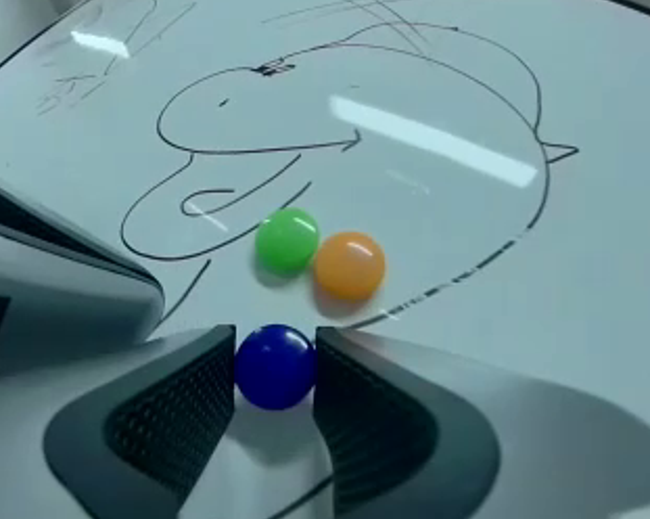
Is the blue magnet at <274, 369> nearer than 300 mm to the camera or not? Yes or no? yes
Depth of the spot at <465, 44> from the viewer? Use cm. 19.3 cm
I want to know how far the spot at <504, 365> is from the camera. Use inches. 4.7 in
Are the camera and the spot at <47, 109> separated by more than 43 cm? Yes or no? no
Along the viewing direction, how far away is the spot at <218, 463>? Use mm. 112 mm
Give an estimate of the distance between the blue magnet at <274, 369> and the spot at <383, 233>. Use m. 0.074 m
